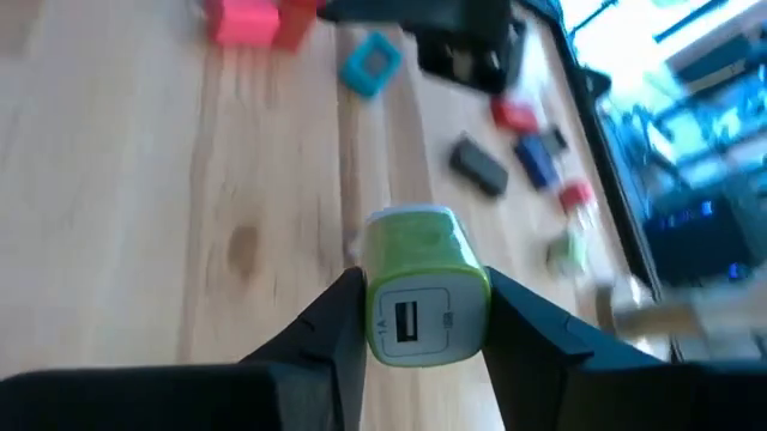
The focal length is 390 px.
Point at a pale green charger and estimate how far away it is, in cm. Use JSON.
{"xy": [427, 311], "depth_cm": 8.5}
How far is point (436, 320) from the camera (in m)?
0.086
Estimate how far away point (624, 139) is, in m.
3.169
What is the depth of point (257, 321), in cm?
21.7
